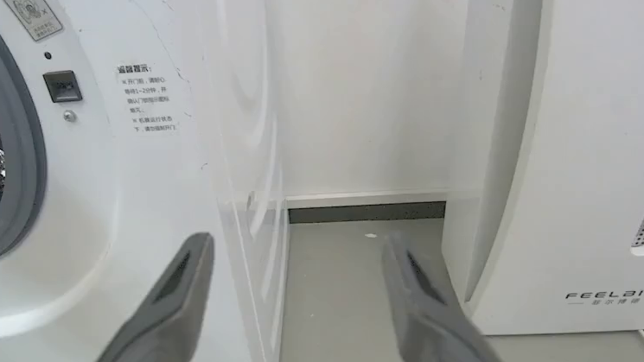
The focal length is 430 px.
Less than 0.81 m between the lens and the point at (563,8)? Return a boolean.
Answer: True
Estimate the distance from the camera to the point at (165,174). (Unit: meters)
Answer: 0.315
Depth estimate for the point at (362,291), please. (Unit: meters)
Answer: 0.788
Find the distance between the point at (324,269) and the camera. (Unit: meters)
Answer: 0.850
